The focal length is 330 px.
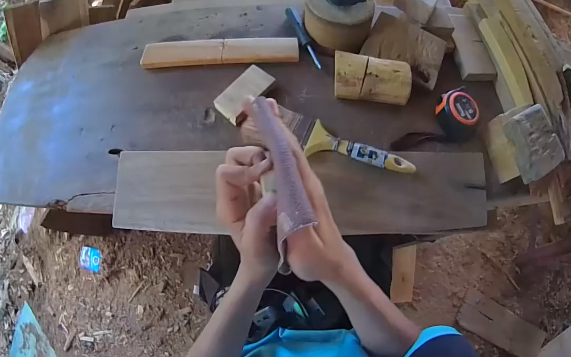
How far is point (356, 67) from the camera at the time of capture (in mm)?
399

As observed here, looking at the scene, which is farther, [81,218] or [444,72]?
[81,218]

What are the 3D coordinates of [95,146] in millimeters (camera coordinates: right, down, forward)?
(-278, -43, 417)

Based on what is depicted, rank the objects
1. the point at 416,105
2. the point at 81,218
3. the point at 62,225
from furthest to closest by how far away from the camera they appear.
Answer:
the point at 81,218 → the point at 62,225 → the point at 416,105

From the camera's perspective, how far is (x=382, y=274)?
1.930ft

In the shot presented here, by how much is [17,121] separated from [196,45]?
1.176ft

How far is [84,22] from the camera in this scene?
1.697ft

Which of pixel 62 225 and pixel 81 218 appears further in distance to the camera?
pixel 81 218

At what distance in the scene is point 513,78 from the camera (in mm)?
393

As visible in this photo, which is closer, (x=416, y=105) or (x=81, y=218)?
(x=416, y=105)

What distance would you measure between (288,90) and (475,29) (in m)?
0.356

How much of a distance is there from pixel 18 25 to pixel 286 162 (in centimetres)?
65.9

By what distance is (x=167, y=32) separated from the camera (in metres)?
0.475

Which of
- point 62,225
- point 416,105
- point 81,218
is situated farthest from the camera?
point 81,218

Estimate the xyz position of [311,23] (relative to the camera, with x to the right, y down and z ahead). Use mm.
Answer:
(42, -221, 427)

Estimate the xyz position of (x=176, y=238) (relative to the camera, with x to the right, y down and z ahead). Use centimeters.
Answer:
(-39.4, 22.4, 112.4)

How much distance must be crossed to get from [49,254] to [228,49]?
1.671 metres

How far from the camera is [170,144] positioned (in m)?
0.420

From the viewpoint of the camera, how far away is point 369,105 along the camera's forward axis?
1.418 ft

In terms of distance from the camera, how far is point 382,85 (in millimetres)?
398

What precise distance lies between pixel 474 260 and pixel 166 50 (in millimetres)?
1261

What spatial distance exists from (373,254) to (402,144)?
25.1 cm

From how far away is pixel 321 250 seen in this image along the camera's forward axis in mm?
219
